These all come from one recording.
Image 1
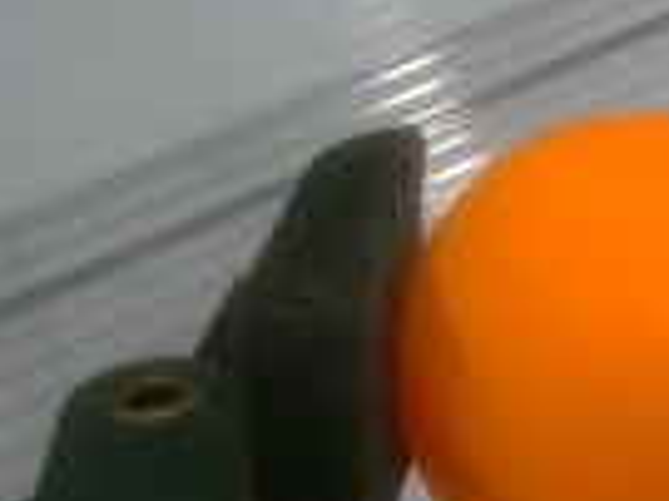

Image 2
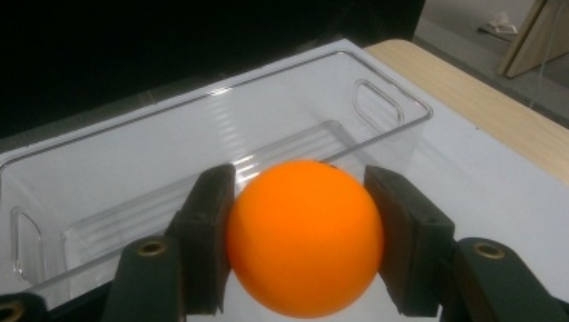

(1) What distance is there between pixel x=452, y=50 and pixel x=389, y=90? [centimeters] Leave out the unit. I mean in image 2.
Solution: 179.9
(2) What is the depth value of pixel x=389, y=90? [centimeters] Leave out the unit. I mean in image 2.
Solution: 25.2
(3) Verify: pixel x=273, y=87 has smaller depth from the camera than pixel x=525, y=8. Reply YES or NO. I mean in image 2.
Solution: YES.
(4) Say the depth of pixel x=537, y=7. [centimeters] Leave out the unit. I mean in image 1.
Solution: 30.9
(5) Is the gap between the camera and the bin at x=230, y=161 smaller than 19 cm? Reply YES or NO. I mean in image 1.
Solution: NO.
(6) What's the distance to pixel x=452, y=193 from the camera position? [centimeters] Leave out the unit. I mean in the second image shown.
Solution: 27.2
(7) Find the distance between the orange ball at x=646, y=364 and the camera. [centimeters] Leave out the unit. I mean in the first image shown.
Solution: 6.4
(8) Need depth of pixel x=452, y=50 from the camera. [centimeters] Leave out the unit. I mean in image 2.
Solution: 178.1
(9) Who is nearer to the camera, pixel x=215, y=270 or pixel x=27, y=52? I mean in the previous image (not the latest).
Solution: pixel x=215, y=270
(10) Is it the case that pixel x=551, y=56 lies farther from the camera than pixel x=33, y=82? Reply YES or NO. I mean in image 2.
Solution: YES.
